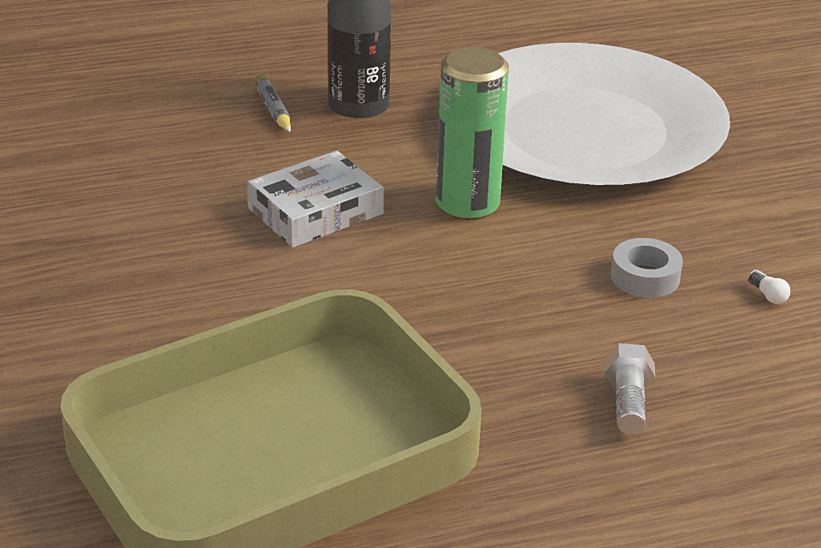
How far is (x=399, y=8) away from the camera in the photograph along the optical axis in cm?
161.6

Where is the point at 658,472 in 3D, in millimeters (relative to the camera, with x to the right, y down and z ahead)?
(165, 132, 1065)

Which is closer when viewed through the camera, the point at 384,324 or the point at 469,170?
the point at 384,324

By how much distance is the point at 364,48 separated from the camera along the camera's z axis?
1396 mm

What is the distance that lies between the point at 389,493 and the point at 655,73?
615mm

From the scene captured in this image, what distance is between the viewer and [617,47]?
4.954 feet

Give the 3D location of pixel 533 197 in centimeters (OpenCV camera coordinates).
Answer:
(10.3, -6.4, 133.6)

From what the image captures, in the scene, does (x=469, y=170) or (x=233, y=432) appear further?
(x=469, y=170)

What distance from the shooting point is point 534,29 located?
1.586 m

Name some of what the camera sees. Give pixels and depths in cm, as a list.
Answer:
- can (471, 132): 125.3 cm
- tray (271, 427): 108.8 cm

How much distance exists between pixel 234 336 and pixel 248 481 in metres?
0.121

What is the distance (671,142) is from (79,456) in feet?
2.045

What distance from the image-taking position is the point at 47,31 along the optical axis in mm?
1559

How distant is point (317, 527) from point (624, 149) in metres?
0.536

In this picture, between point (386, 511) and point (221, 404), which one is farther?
point (221, 404)

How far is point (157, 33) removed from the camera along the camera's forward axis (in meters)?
1.560

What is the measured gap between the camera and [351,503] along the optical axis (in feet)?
3.301

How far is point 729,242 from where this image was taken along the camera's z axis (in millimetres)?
1288
